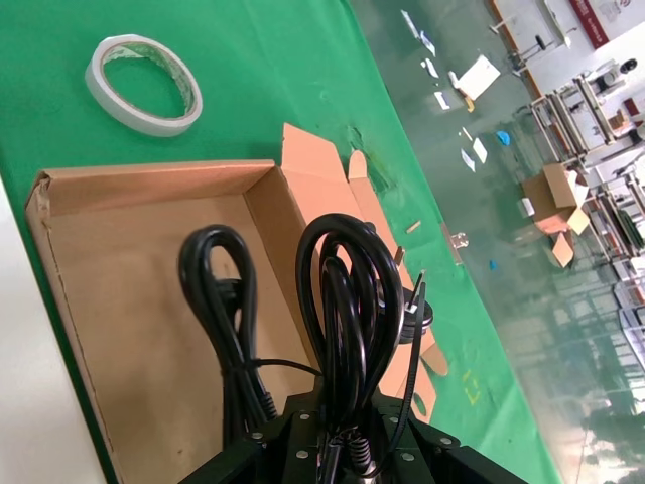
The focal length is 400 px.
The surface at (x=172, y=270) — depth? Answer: 29.5 centimetres.
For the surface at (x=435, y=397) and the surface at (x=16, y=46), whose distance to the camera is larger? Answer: The surface at (x=435, y=397).
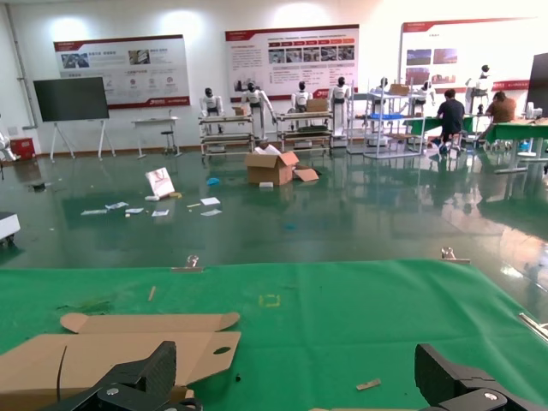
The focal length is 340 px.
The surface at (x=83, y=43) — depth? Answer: 643.0 centimetres.
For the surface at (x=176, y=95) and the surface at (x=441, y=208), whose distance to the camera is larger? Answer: The surface at (x=176, y=95).
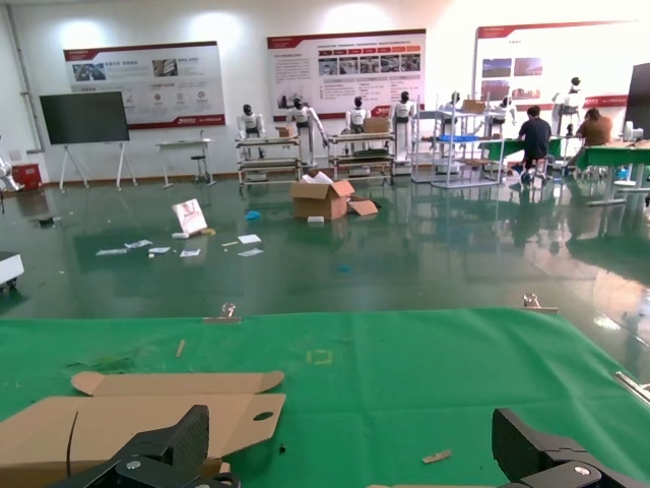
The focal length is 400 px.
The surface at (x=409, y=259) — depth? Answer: 357.1 centimetres.
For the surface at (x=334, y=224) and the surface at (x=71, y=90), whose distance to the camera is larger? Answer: The surface at (x=71, y=90).
